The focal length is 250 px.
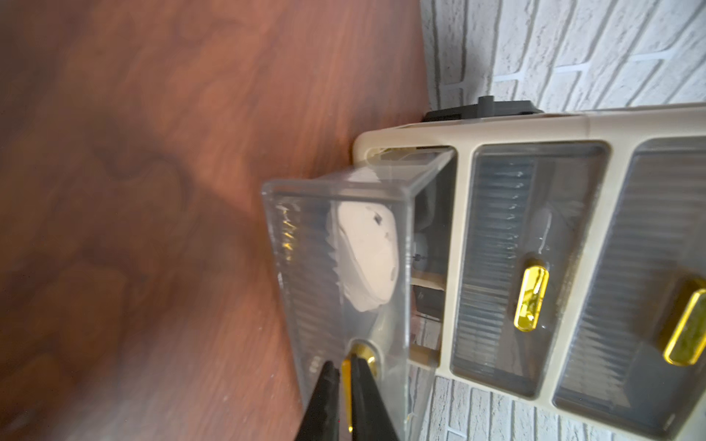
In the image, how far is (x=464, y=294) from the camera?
19.5 cm

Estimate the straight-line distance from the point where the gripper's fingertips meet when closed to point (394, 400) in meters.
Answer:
0.030

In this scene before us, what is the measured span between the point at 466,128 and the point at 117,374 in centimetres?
19.3

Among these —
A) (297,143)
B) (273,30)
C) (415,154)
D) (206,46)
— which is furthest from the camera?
(415,154)

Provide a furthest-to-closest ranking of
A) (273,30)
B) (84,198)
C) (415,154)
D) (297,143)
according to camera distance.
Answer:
1. (415,154)
2. (297,143)
3. (273,30)
4. (84,198)

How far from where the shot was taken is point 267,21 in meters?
0.109

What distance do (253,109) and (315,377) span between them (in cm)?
12.6

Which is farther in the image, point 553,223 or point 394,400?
point 553,223

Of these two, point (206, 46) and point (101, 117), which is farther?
point (206, 46)

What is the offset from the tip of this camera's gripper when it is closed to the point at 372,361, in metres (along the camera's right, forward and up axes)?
(0.010, 0.011, -0.004)

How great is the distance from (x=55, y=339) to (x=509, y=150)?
0.203 m

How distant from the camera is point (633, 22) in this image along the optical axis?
348 mm

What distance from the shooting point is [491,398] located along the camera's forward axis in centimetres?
61.1

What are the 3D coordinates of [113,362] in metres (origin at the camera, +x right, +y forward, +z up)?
(-0.068, 0.071, -0.037)

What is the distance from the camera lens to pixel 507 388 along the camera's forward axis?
20.3 centimetres

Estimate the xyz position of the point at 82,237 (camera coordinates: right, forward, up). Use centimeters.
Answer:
(-6.8, 6.3, -0.3)

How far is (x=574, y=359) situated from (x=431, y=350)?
10.2 cm

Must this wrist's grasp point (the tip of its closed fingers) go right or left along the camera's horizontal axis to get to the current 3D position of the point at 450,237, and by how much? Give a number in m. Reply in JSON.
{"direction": "right", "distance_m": 0.077}

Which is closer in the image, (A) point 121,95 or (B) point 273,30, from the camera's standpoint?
(A) point 121,95

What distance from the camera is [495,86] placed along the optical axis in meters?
0.472

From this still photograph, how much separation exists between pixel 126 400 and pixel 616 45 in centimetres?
64.0

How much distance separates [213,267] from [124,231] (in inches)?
1.24

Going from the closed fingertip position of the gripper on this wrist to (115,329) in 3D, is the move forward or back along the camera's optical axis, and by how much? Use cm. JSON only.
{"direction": "back", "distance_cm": 2.4}

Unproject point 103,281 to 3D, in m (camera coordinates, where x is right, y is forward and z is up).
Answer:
(-0.067, 0.068, -0.014)

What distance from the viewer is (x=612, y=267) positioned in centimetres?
14.8

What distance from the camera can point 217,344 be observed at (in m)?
0.102

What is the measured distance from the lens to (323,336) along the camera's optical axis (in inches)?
4.66
